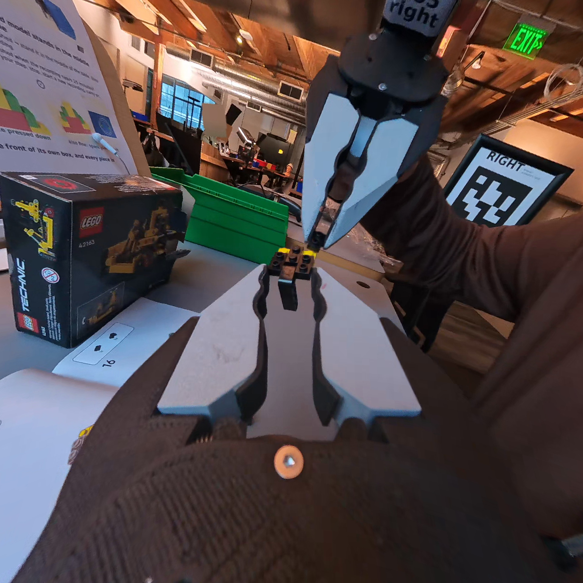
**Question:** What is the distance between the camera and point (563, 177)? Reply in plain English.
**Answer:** The depth is 25 inches.

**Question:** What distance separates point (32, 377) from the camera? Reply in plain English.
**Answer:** It's about 6 inches away.

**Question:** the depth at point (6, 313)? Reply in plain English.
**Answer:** Depth: 8 inches.

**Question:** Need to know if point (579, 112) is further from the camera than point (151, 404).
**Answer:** Yes

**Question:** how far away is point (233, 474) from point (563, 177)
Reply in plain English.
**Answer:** About 39 inches apart.

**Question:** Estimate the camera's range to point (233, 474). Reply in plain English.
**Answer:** Roughly 2 inches.

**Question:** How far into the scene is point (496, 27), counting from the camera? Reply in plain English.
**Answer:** Somewhere near 108 inches.

